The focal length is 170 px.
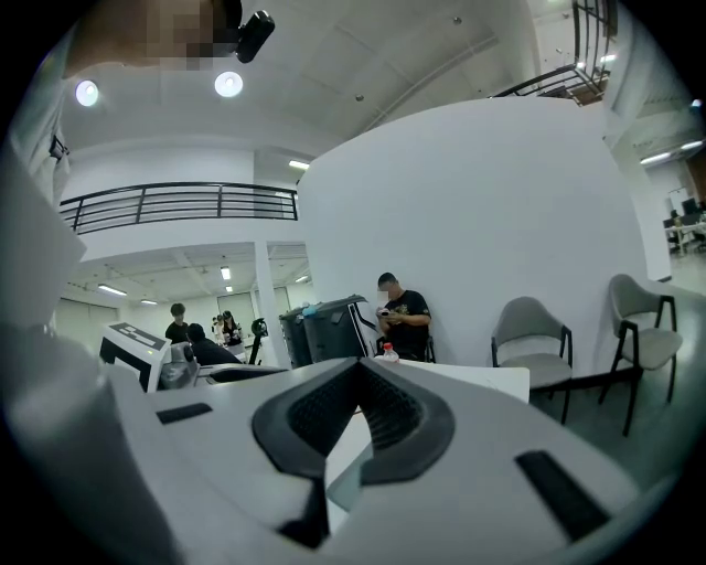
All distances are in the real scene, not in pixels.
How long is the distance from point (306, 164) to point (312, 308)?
5.127 metres

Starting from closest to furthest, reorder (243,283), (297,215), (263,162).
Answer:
(297,215)
(263,162)
(243,283)

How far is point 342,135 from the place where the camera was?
4319 mm

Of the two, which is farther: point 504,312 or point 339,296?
point 339,296

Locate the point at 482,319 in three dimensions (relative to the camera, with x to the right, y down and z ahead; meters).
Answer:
(0.985, 0.298, 1.099)

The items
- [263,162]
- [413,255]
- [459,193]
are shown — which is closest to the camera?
[459,193]

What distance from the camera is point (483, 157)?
892 mm

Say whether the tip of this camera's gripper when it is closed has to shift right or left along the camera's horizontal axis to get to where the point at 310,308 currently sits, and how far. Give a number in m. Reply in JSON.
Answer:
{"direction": "left", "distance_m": 0.411}

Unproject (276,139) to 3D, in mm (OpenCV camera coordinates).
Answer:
(-1941, -3456, 3108)

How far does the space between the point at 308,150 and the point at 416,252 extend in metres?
4.221

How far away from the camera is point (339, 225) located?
2238 millimetres

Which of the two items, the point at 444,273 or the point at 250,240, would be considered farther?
the point at 250,240

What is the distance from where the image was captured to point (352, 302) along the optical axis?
1.636m

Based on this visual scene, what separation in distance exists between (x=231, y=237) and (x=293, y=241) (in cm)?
111.4

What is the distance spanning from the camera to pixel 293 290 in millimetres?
6516

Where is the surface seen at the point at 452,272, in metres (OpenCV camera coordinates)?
(0.789, -0.075, 1.247)

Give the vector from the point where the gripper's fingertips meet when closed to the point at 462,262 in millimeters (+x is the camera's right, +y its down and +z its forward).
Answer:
(847, -203, 1071)

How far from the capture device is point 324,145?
12.956 feet

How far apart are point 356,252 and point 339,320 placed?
0.940 metres

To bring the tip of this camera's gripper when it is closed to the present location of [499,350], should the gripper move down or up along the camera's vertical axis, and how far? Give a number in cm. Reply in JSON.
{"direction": "down", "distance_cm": 42.5}

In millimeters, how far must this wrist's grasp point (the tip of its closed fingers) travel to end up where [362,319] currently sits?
1571

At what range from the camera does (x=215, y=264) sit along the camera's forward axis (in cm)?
325.7

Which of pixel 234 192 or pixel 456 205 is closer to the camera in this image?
pixel 456 205

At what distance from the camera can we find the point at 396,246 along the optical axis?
1.618m

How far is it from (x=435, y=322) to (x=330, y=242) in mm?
1782

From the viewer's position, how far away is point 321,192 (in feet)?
8.096

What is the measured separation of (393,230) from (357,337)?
1.115 m
